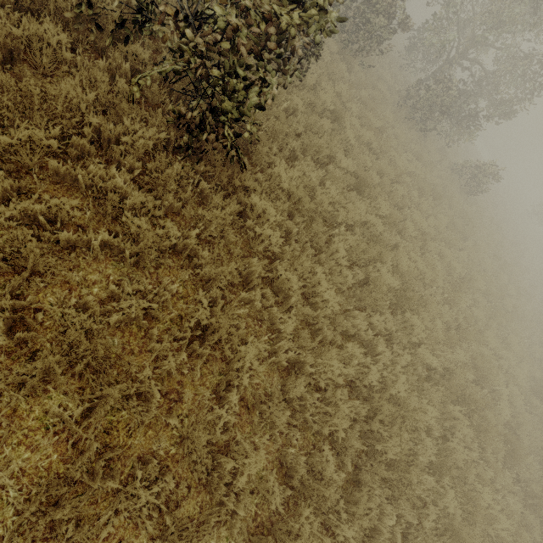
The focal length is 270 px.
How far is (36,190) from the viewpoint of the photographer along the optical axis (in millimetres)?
3180

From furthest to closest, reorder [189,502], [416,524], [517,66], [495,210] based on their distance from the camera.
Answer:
[495,210] → [517,66] → [416,524] → [189,502]

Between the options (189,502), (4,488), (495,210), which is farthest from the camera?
(495,210)

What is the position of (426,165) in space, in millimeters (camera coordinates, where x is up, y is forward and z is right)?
(5322, 13680, 7802)

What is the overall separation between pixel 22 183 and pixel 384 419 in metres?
6.06

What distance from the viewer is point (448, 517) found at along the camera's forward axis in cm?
506

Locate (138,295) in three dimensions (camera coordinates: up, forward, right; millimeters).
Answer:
(-277, 3115, -1524)

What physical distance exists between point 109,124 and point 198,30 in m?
1.84

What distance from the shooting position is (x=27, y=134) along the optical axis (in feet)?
9.00

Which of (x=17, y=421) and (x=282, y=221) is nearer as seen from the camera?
(x=17, y=421)

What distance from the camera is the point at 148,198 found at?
3457 millimetres

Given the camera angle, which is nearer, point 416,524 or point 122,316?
point 122,316

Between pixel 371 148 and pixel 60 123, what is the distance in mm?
9816

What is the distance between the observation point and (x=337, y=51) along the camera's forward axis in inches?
450

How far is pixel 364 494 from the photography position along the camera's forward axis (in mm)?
3771

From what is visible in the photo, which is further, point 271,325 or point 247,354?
point 271,325

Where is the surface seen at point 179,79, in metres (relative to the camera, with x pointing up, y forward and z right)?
(3.29, 4.65, -1.58)

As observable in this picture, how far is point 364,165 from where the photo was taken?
895 centimetres

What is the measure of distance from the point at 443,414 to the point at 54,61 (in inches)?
394

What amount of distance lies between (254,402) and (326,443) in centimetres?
121

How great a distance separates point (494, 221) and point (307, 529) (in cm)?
2454

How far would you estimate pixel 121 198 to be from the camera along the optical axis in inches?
144

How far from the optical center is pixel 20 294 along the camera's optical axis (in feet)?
8.99
